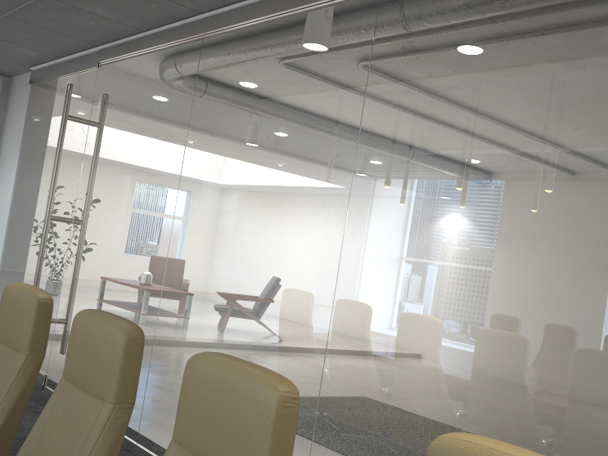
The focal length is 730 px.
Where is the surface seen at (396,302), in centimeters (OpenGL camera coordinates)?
(49, -39, -380)

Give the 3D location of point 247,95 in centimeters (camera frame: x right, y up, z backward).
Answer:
(-40, 95, -520)

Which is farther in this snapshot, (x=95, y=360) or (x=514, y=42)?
(x=514, y=42)

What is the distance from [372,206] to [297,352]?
1.02 m

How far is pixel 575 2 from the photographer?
3246 millimetres

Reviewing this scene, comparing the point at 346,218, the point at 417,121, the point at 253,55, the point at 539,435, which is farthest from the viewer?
the point at 253,55

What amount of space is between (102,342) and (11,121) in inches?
309

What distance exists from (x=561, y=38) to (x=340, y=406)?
7.27 ft

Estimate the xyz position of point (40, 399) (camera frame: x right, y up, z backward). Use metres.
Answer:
(-2.52, -1.64, -6.98)

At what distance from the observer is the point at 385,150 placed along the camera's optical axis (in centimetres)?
404

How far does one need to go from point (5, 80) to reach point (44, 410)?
8175mm

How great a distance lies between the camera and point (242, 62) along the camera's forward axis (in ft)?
17.4

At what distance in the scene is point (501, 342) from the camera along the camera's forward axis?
3.28 m

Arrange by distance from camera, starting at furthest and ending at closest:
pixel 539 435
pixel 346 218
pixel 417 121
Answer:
pixel 346 218 → pixel 417 121 → pixel 539 435

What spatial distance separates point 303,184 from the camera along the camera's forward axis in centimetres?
456

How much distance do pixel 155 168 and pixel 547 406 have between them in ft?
13.1

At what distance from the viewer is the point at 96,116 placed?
7.23 metres

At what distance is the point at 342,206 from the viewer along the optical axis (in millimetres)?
4242

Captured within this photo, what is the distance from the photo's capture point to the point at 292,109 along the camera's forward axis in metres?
4.76

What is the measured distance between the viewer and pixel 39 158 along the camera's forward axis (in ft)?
27.2

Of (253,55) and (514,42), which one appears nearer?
(514,42)

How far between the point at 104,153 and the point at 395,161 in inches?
152

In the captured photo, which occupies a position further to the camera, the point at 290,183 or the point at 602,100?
the point at 290,183
